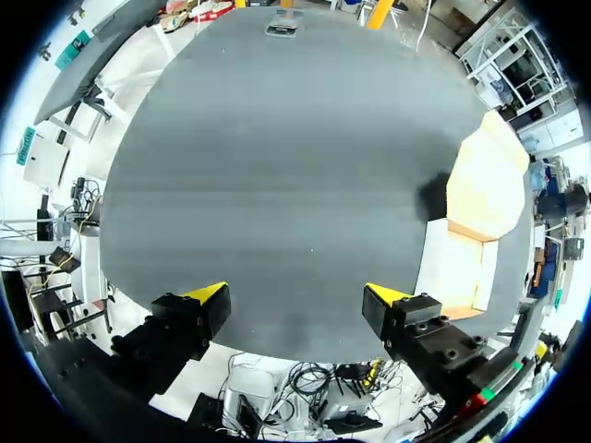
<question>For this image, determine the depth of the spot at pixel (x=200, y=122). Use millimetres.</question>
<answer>230mm</answer>
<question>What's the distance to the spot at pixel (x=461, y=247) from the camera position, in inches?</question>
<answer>9.7in</answer>
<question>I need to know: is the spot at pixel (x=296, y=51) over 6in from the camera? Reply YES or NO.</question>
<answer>YES</answer>
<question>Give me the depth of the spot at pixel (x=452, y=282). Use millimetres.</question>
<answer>241mm</answer>
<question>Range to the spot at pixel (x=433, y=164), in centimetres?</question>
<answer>25.8cm</answer>
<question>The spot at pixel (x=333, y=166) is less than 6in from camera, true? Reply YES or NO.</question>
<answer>NO</answer>
